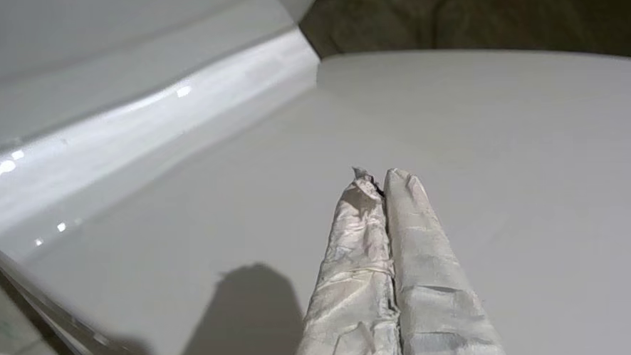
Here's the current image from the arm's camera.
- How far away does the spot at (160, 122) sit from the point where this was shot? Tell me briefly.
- The spot at (160, 122) appears at a camera distance of 49.1 cm.
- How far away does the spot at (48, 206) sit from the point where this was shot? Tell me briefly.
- The spot at (48, 206) appears at a camera distance of 42.8 cm.
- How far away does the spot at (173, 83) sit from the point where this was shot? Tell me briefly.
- The spot at (173, 83) appears at a camera distance of 50.5 cm.
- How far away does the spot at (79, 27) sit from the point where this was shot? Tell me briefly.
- The spot at (79, 27) appears at a camera distance of 33.4 cm.
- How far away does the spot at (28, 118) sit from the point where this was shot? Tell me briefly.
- The spot at (28, 118) appears at a camera distance of 39.8 cm.
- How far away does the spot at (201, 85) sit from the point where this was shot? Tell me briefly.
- The spot at (201, 85) appears at a camera distance of 51.1 cm.
